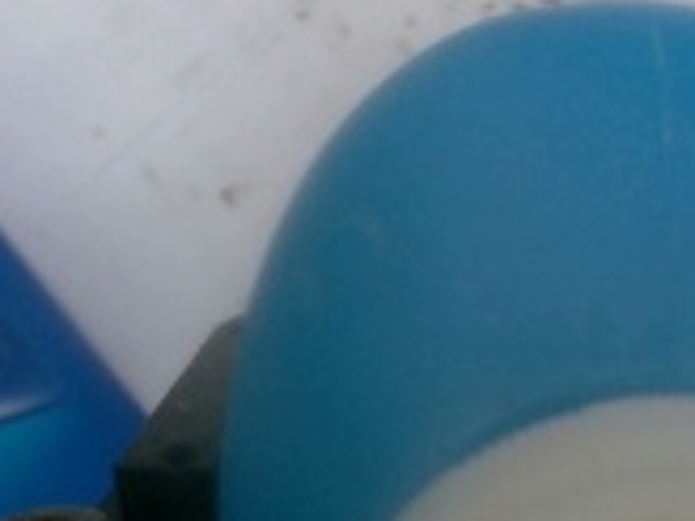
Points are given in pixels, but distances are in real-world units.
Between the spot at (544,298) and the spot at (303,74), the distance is 299 mm.
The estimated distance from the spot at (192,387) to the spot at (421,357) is 39 mm.
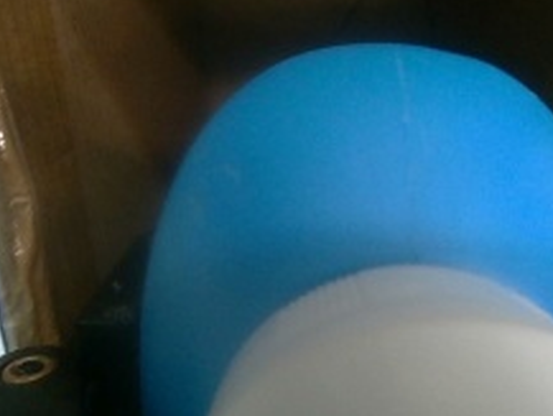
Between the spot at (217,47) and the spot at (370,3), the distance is 62 mm.
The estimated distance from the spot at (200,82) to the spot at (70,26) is 113 mm.
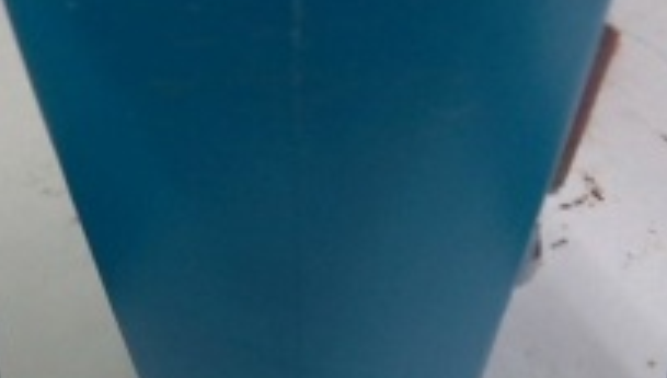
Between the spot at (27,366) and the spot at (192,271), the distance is 119 mm.
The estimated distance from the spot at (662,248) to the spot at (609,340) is 32 mm.
